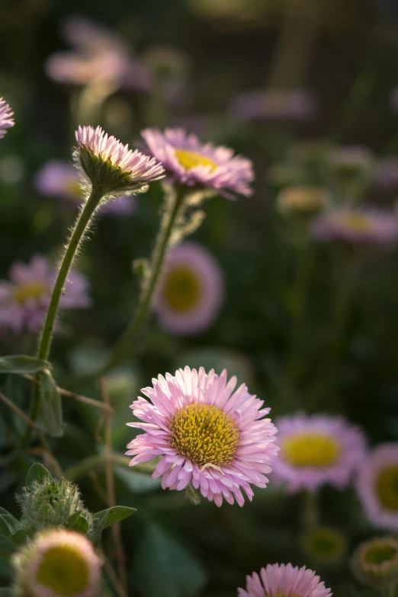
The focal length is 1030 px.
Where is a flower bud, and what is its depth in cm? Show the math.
Location: (56, 566)
Endpoints: (14, 570), (101, 563)
Size in pixels = sqrt((101 - 14)^2 + (570 - 563)^2) = 87 px
True size: about 1.5 cm
Depth = focal length * true size / size in pixels = 1030 * 1.5 / 87 = 17.8 cm
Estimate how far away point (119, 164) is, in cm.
22.1
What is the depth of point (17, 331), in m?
0.301
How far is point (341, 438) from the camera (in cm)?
33.0
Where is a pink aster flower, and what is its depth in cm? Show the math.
Location: (203, 434)
Endpoints: (139, 397), (269, 472)
Size in pixels = sqrt((269 - 139)^2 + (472 - 397)^2) = 150 px
True size: about 3.2 cm
Depth = focal length * true size / size in pixels = 1030 * 3.2 / 150 = 22.0 cm
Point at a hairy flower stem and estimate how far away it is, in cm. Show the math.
Location: (59, 289)
Endpoints: (22, 445), (93, 186)
Size in pixels = sqrt((93 - 22)^2 + (445 - 186)^2) = 269 px
True size: about 6.0 cm
Depth = focal length * true size / size in pixels = 1030 * 6.0 / 269 = 23.0 cm
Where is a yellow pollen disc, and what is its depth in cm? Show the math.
Location: (204, 435)
Endpoints: (172, 417), (235, 451)
Size in pixels = sqrt((235 - 172)^2 + (451 - 417)^2) = 72 px
True size: about 1.6 cm
Depth = focal length * true size / size in pixels = 1030 * 1.6 / 72 = 22.9 cm
